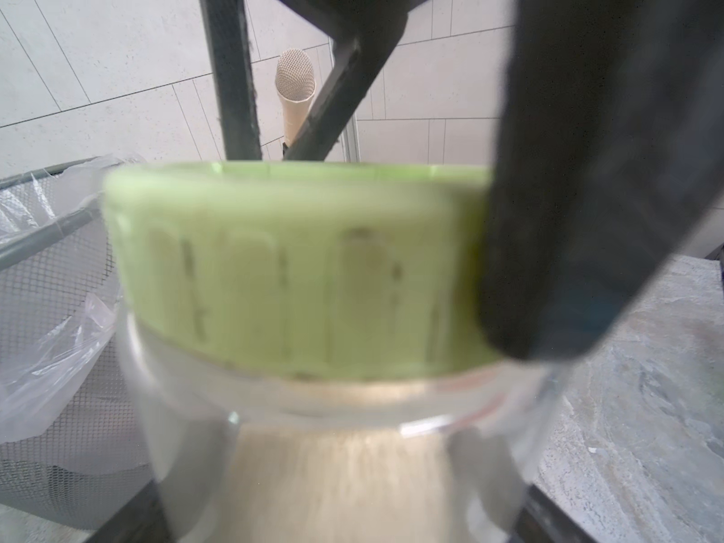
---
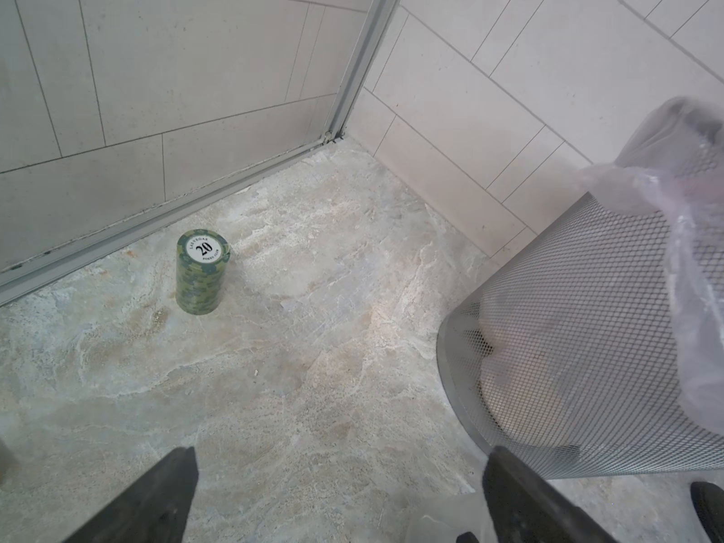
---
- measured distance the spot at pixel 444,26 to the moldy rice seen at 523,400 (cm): 52.6
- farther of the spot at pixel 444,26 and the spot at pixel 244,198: spot at pixel 444,26
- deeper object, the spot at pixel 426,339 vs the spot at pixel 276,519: spot at pixel 426,339
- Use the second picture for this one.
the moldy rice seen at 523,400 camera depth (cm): 33.4
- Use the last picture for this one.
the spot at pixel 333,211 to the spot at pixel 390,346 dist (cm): 19.8
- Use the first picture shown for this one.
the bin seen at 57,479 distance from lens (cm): 23.9
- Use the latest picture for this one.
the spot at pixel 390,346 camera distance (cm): 34.9
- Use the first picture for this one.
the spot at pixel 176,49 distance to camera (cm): 47.7
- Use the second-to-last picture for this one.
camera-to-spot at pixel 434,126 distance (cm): 71.8
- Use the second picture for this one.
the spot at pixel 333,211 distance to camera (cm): 43.7
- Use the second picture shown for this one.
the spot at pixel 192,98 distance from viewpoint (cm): 31.0
